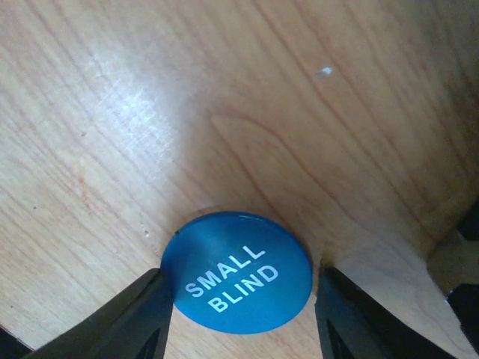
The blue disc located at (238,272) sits 0.007 m from the gripper's fingertips.
